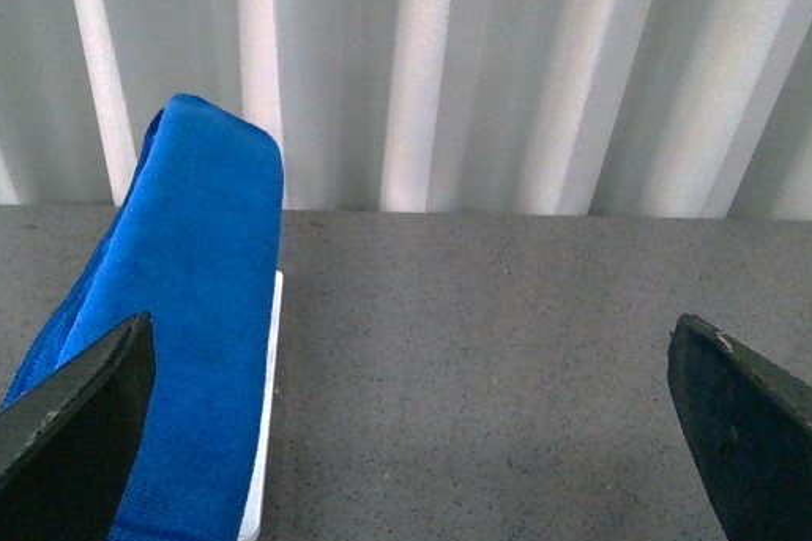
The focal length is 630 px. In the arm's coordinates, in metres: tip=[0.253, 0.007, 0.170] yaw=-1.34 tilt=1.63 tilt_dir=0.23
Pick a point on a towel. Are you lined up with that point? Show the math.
Towel: at (183, 294)
Where the gripper would land if it went straight down: below the picture
Offset right in the picture ≈ -0.086 m
Offset up in the picture ≈ 0.176 m
Picture right, in the arm's axes = (cos(yaw), sin(yaw)) = (cos(-1.34), sin(-1.34)) = (0.229, -0.973)
Picture up, in the arm's axes = (-sin(yaw), cos(yaw)) = (0.973, 0.229)
Move = offset right × picture right + offset up × picture up = -0.086 × (0.229, -0.973) + 0.176 × (0.973, 0.229) = (0.152, 0.124) m
Goal = tip + move = (0.253, 0.007) + (0.152, 0.124) = (0.405, 0.131) m
Length of the move = √(0.152² + 0.124²) = 0.196 m
Lined up (within 0.02 m)? 0.196 ≥ 0.02, so no
